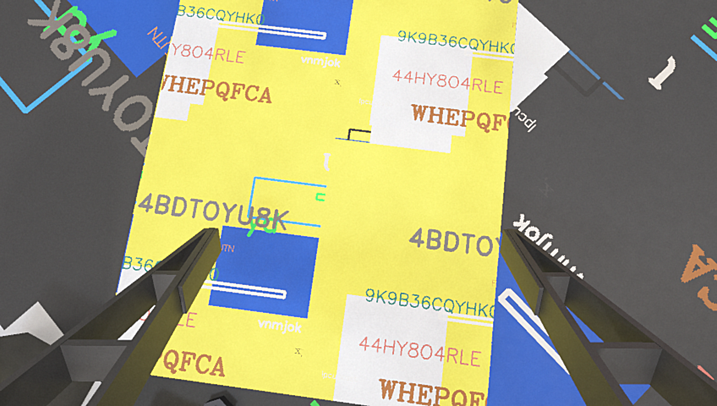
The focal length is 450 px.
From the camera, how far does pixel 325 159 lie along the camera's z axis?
8.34 inches

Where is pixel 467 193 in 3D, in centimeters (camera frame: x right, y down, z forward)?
(5.0, -0.4, 20.9)

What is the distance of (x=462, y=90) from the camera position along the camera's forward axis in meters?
0.22

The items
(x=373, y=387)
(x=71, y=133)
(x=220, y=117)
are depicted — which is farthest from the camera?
(x=71, y=133)

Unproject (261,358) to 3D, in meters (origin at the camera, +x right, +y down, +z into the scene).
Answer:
(-0.042, 0.067, 0.197)

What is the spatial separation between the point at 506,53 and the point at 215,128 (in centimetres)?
14.5

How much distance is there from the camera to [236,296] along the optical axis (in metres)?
0.20

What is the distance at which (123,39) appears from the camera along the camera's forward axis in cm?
25.4

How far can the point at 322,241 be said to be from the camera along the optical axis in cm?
20.5

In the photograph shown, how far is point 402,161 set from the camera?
21.1 cm

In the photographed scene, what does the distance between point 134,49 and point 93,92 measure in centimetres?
3.2

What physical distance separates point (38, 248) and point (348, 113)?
175 mm

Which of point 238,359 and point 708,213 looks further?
point 708,213

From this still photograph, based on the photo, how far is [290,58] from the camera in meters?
0.22

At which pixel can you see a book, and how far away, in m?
[333,194], 0.209 m

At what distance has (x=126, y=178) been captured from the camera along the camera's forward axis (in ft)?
0.79

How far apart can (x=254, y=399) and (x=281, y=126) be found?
133mm

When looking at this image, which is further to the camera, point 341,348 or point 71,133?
point 71,133
